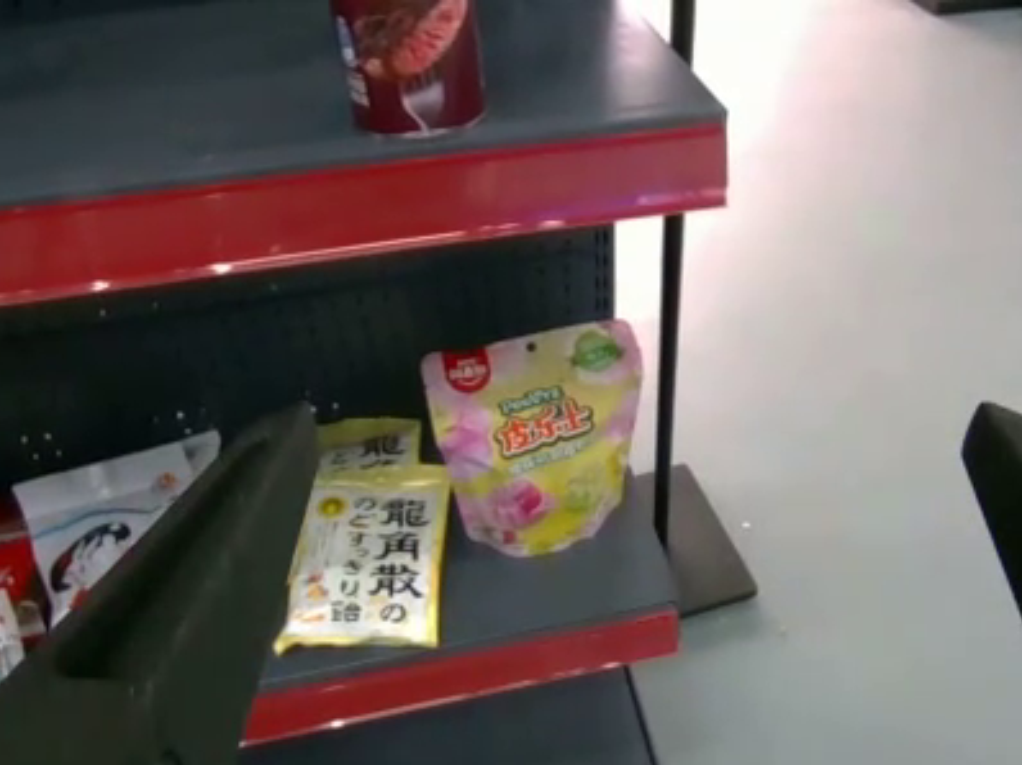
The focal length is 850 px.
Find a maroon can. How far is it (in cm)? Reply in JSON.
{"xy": [412, 60], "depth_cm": 37.1}
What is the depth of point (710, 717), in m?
1.190
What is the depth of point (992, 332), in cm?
179.0
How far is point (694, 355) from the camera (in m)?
1.723
